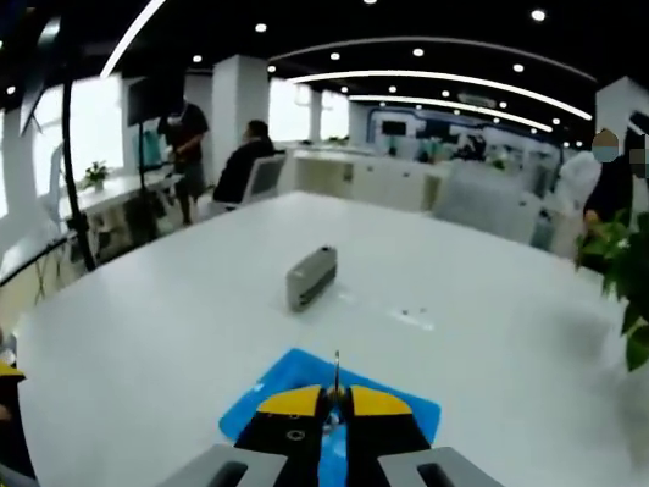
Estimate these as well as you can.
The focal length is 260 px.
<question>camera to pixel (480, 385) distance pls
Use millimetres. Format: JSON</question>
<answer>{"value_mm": 253}</answer>
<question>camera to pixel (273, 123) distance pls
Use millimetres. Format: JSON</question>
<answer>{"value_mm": 4753}</answer>
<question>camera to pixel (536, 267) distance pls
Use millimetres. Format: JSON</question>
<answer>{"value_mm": 550}</answer>
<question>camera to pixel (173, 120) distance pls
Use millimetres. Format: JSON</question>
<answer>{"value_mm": 1902}</answer>
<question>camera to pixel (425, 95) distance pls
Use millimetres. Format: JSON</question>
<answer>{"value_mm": 4551}</answer>
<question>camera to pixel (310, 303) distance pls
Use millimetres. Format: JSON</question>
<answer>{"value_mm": 420}</answer>
